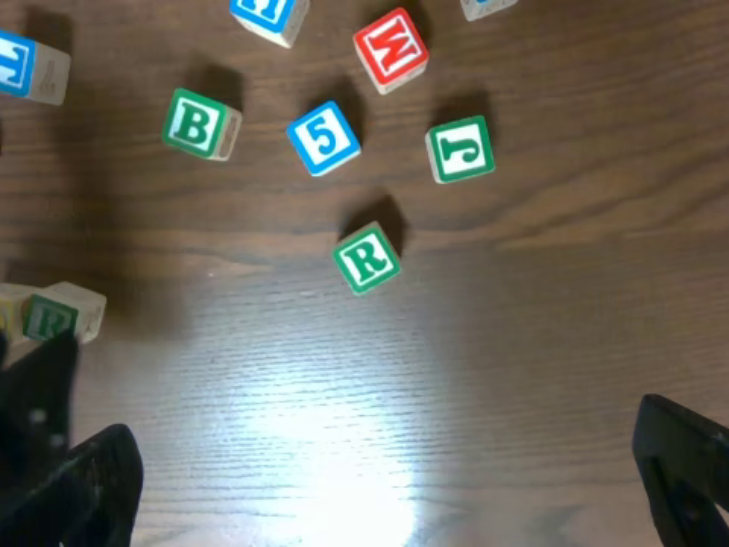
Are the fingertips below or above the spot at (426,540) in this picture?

In the picture, the fingertips are above the spot at (426,540).

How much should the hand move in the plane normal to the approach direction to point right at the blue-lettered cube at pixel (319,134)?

28 millimetres to the left and 28 millimetres up, roughly.

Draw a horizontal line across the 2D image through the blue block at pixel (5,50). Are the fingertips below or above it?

In the 2D image, the fingertips are below the blue block at pixel (5,50).

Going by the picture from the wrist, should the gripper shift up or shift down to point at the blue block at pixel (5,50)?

Up, in its own frame.

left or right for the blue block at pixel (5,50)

Left, that's it.

